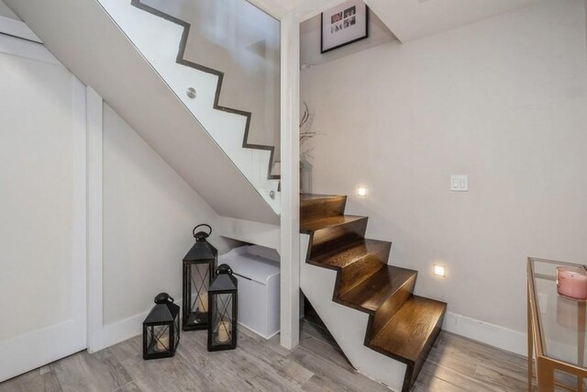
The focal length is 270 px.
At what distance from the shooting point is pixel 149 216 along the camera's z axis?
206cm

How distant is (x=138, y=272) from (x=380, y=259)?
187cm

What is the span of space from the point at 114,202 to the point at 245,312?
4.13 feet

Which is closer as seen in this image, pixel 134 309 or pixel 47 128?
pixel 47 128

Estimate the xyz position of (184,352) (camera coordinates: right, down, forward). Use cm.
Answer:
(-73, 104, 182)

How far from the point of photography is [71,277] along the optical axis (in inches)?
68.9

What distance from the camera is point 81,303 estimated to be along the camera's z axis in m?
1.77

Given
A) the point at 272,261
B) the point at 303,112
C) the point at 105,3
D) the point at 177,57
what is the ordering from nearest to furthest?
1. the point at 105,3
2. the point at 177,57
3. the point at 272,261
4. the point at 303,112

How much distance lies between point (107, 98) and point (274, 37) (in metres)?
1.16

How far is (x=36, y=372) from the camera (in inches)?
63.0

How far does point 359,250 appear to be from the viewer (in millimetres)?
2123

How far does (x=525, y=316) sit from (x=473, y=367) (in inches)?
20.4

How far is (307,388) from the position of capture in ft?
4.92

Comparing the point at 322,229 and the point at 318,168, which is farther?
the point at 318,168

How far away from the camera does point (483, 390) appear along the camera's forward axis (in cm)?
149

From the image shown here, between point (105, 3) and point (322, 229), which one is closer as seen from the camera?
point (105, 3)

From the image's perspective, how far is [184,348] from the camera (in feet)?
6.09

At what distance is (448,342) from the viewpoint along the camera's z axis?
1.93 metres

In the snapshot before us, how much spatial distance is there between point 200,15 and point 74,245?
5.32 feet

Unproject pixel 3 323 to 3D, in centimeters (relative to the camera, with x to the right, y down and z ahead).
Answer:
(-162, 71, 152)

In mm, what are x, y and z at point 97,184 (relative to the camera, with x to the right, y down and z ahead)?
(-1290, -73, 1794)

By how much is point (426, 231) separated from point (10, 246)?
2718 mm

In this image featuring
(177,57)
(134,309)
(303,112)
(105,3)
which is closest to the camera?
(105,3)
